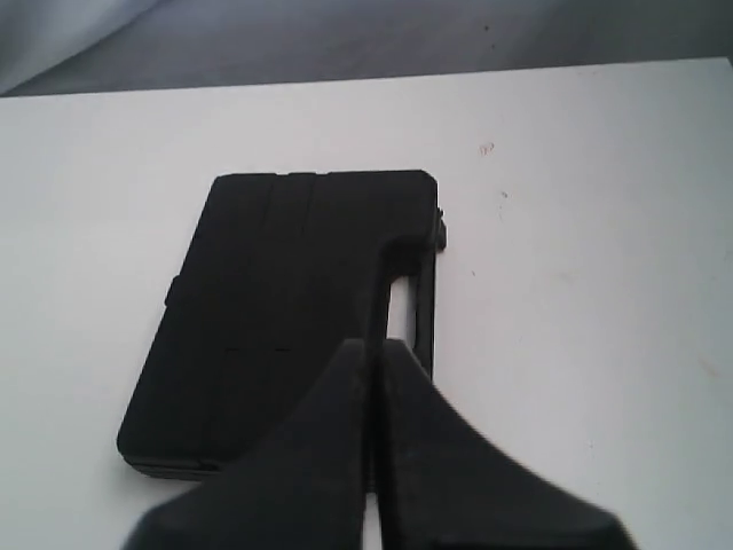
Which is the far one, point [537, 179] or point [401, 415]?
Point [537, 179]
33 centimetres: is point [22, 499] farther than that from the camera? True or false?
True
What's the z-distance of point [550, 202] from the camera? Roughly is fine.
Around 55 centimetres
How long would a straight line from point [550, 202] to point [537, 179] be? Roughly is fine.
Around 3 centimetres
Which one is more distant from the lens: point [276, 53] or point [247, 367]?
Point [276, 53]
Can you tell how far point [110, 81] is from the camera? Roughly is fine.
Around 104 centimetres
